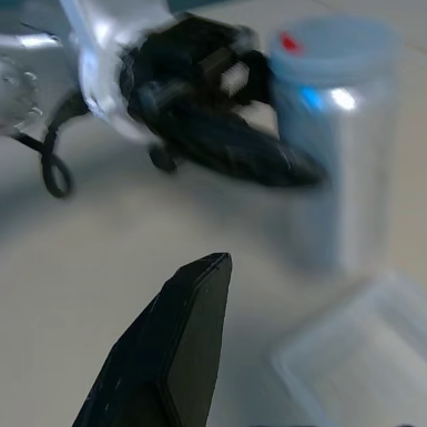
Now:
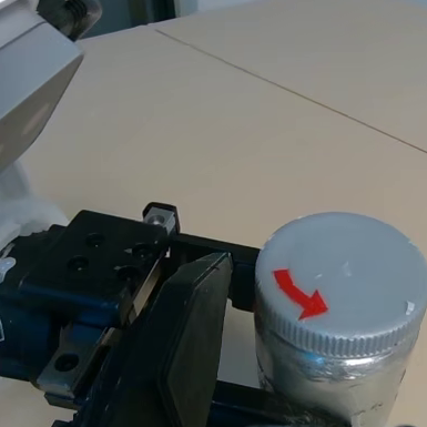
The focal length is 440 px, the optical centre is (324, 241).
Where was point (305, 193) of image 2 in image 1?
[416, 134]
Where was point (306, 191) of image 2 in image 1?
[417, 132]
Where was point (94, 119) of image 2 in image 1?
hidden
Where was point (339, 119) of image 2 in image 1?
out of view
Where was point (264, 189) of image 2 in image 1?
hidden
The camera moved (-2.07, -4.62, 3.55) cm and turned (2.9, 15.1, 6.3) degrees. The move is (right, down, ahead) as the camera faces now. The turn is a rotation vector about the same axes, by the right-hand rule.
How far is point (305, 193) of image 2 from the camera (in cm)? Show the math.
Same point in image 1: (416, 134)
Lens distortion: small
With the camera's turn undone = (416, 134) rotated by (-2.9, -15.1, -6.3) degrees = (288, 156)
Shift in y = 156 - 193 = -37 px
Pixels from centre = 156 - 241 = -85 px
Depth = (focal length · move down - pixels from centre · move ahead) / shift = (440 · (-4.62) - (-85) · 3.55) / (-37) = (-2032.8 - (-301.75)) / (-37) = -1731.05 / (-37) = 46.8 cm
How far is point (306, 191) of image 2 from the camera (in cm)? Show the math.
Same point in image 1: (417, 132)
Lens distortion: small
With the camera's turn undone = (417, 132) rotated by (-2.9, -15.1, -6.3) degrees = (289, 154)
Shift in y = 154 - 191 = -37 px
Pixels from centre = 154 - 241 = -87 px
Depth = (focal length · move down - pixels from centre · move ahead) / shift = (440 · (-4.62) - (-87) · 3.55) / (-37) = (-2032.8 - (-308.85)) / (-37) = -1723.95 / (-37) = 46.6 cm
